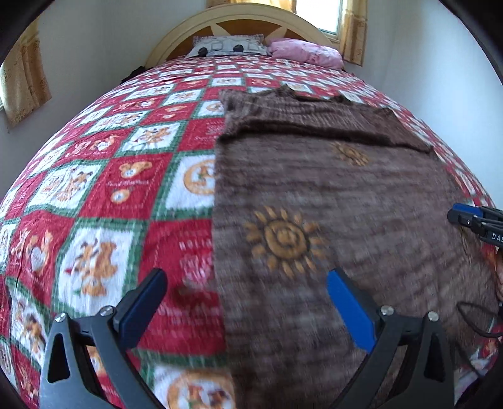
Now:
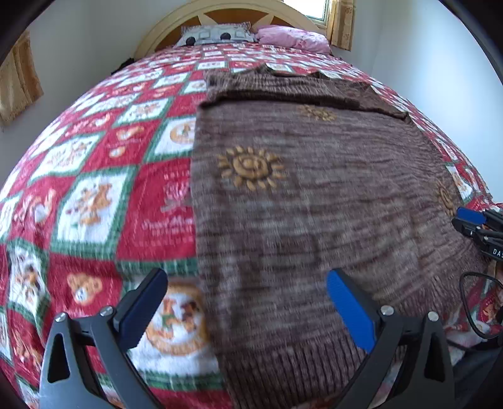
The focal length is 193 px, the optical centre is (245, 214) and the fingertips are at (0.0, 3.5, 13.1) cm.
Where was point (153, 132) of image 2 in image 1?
[163, 172]
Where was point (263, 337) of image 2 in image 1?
out of view
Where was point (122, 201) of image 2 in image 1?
[130, 272]
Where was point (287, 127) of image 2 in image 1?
[322, 177]
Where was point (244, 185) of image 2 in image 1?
[280, 268]
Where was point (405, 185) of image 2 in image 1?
[434, 243]
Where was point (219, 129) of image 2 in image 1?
[244, 178]
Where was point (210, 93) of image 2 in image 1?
[230, 122]
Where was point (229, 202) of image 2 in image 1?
[263, 292]
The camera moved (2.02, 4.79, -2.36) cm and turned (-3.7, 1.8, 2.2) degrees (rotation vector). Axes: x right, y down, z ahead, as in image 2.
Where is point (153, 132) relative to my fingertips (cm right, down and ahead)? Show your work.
Same point in image 1: (163, 172)
Lens distortion: too large to triangulate
Estimated depth ≈ 19.6 cm
Right of the camera ≈ -11.0 cm
Down from the camera ≈ -9.8 cm
Offset = (right, down, depth) − fingertips = (-11.0, -9.8, 19.6) − (0.0, 3.5, 13.1) = (-11.0, -13.3, 6.5) cm
Would closing now pinch that exact spot? no
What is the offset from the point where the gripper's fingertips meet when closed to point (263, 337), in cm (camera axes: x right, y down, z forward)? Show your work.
Same point in image 1: out of view, so can't triangulate
Estimated depth ≈ 9.1 cm
Right of the camera ≈ 1.0 cm
Down from the camera ≈ 6.8 cm
Offset = (right, down, depth) − fingertips = (1.0, 6.8, 9.1) − (0.0, 3.5, 13.1) = (1.0, 3.3, -4.0) cm
Would closing now pinch that exact spot? no
